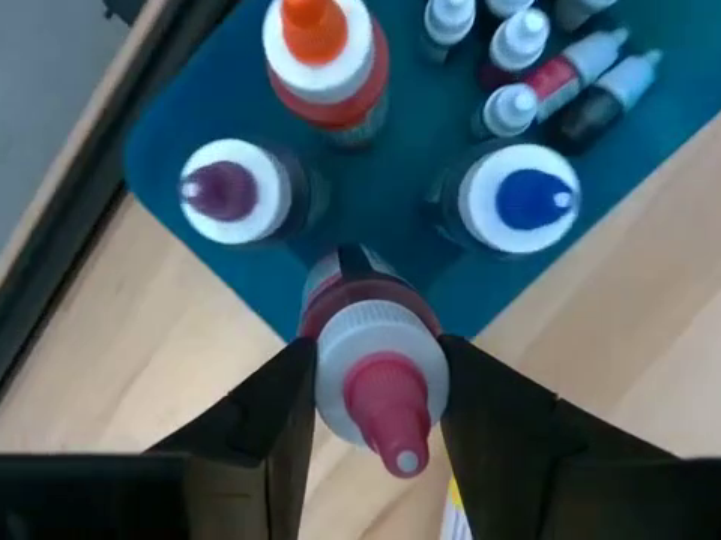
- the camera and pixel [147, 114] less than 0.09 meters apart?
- no
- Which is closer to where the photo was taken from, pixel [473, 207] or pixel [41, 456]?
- Pixel [41, 456] is the nearer one.
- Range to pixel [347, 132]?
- Pixel [347, 132] sits about 0.163 meters away.
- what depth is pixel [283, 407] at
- It's about 0.072 meters away.
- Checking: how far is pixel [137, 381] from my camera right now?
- Somewhere near 0.230 meters.
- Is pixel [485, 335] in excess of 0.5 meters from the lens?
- no
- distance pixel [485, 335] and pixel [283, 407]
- It comes to 0.164 meters.
